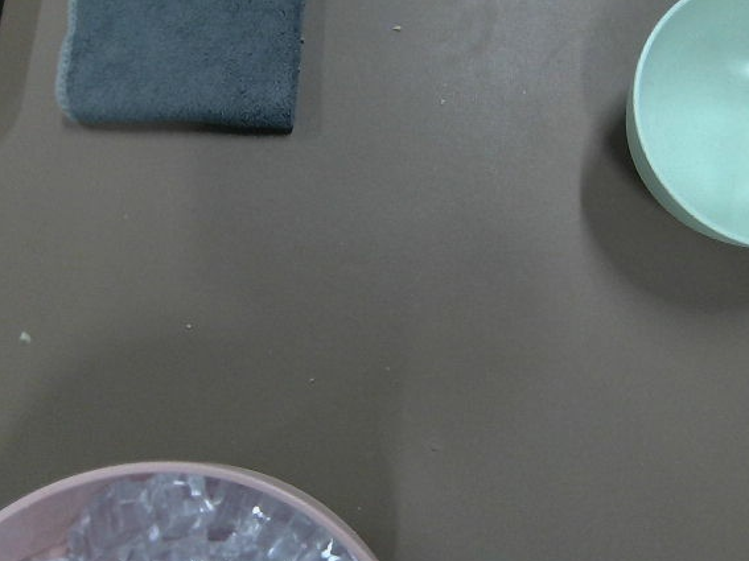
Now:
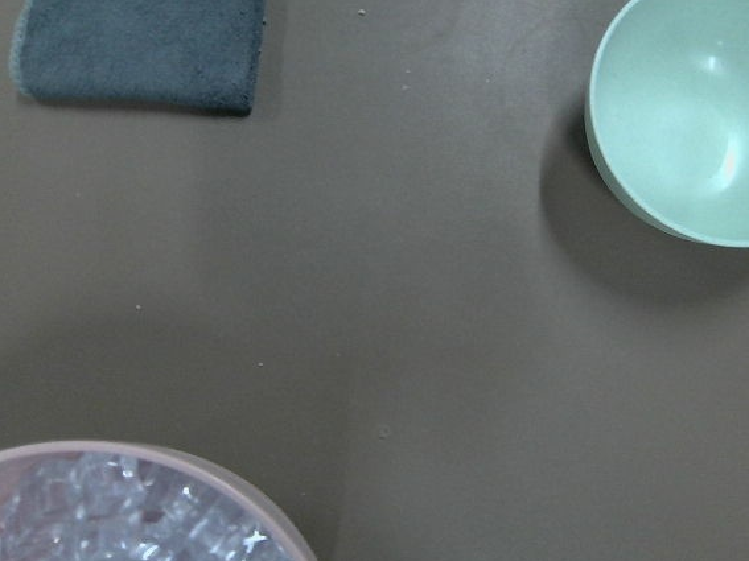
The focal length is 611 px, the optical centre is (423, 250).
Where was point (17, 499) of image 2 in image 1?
[87, 520]
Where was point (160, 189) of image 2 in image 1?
[206, 208]
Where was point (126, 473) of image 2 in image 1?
[193, 492]
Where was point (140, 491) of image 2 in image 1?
[210, 510]
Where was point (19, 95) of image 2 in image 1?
[64, 120]
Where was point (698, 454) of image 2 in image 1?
out of view
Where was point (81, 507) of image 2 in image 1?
[155, 528]
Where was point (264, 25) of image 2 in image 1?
[303, 44]
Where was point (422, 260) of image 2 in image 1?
[466, 272]
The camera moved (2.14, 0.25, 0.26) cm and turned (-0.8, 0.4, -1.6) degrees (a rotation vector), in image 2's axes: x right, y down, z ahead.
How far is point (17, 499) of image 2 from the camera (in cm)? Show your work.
Match in image 1: (87, 520)
Lens distortion: small
Without the rotation = (87, 520) rotated by (0.8, -0.4, 1.6) degrees = (76, 501)
Shift in x = 76 − 17 = 59 px
Pixels from centre = 76 − 423 = -347 px
Depth = (focal length × move right − pixels from centre × move ahead) ÷ shift = (611 × 2.14 − (-347) × 0.26) ÷ 59 = (1307.54 − (-90.22)) ÷ 59 = 1397.76 ÷ 59 = 23.7 cm
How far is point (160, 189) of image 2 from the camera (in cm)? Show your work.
Match in image 1: (206, 208)
Lens distortion: small
Without the rotation = (206, 208) rotated by (0.8, -0.4, 1.6) degrees = (202, 193)
Shift in x = 202 − 160 = 42 px
Pixels from centre = 202 − 423 = -221 px
Depth = (focal length × move right − pixels from centre × move ahead) ÷ shift = (611 × 2.14 − (-221) × 0.26) ÷ 42 = (1307.54 − (-57.46)) ÷ 42 = 1365 ÷ 42 = 32.5 cm
